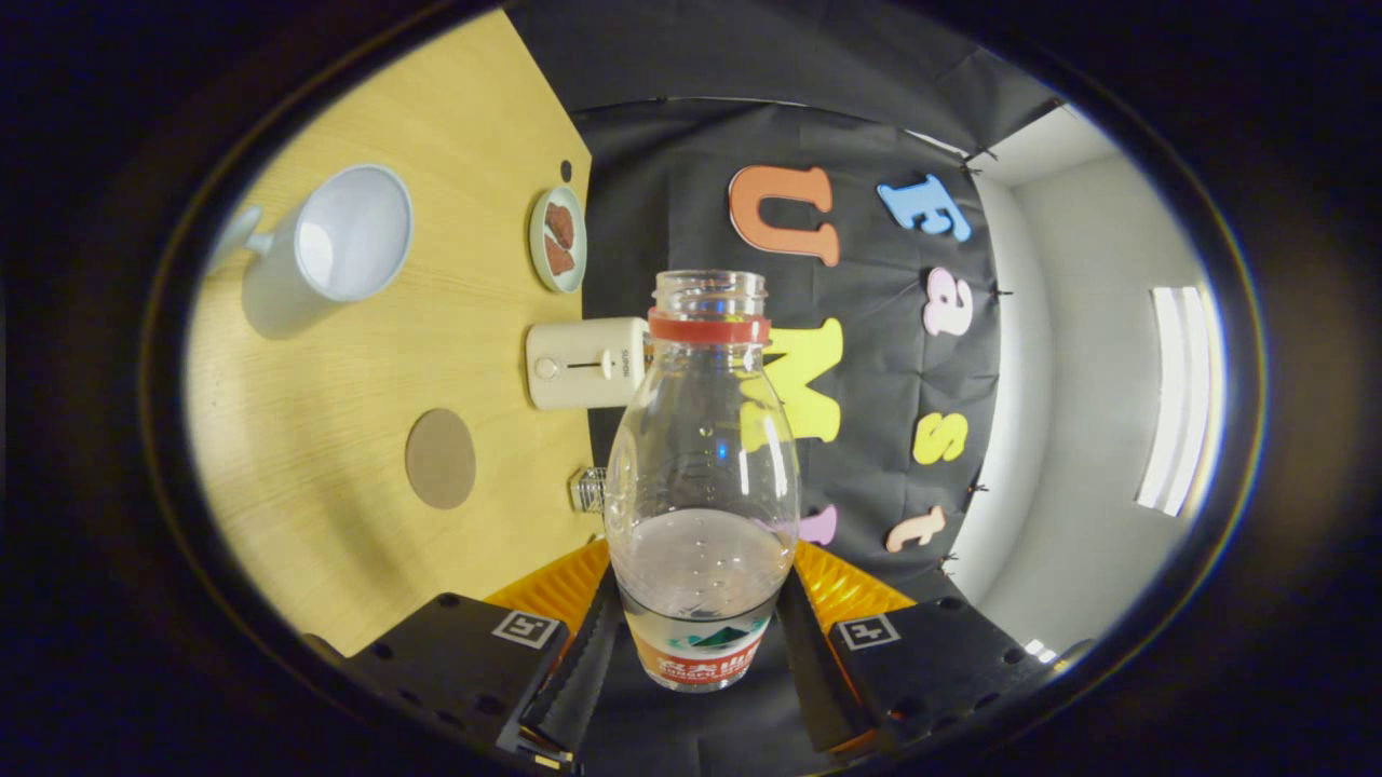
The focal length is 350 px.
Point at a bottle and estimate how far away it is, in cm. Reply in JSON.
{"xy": [703, 481], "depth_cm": 8.8}
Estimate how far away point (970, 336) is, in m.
0.963
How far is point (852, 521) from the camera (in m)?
1.016
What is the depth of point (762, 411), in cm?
9.2
